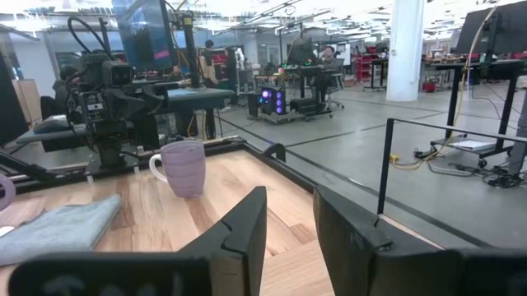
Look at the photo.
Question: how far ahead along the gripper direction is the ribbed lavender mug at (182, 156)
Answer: It's 0.378 m.

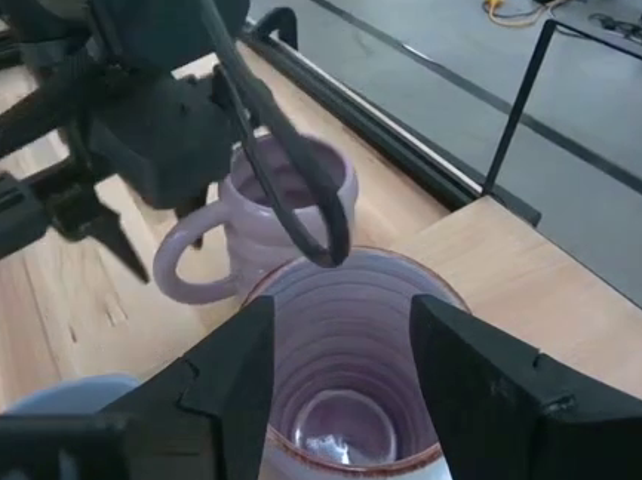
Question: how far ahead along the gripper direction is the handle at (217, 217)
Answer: It's 0.133 m.

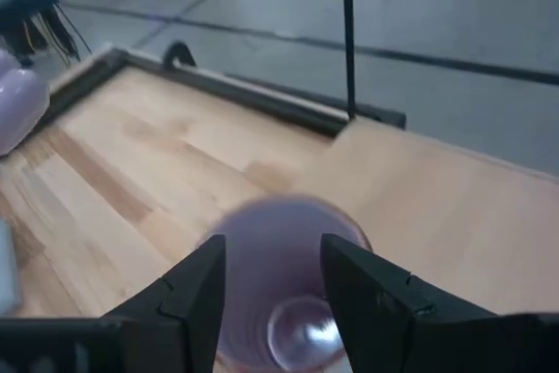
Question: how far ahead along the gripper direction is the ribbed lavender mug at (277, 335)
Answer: It's 0.077 m.

